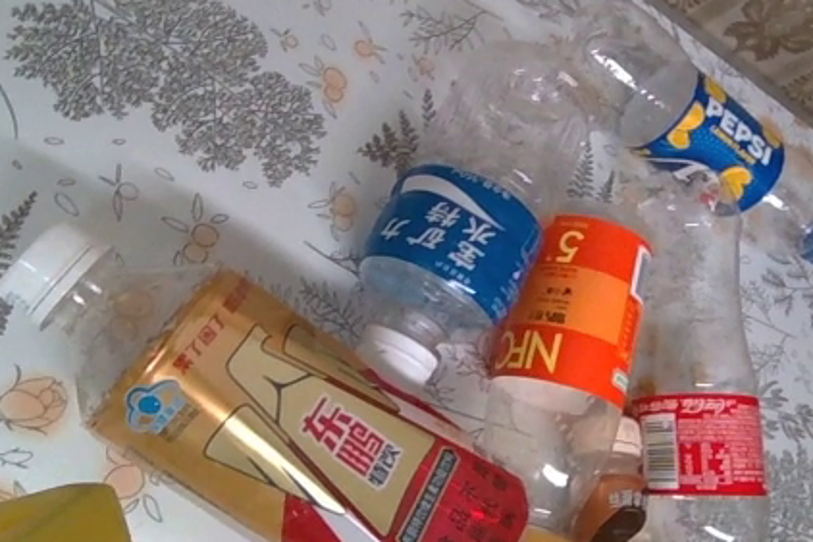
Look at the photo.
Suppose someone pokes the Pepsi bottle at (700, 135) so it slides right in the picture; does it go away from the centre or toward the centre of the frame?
away from the centre
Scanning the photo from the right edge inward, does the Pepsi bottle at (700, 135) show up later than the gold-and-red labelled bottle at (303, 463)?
no
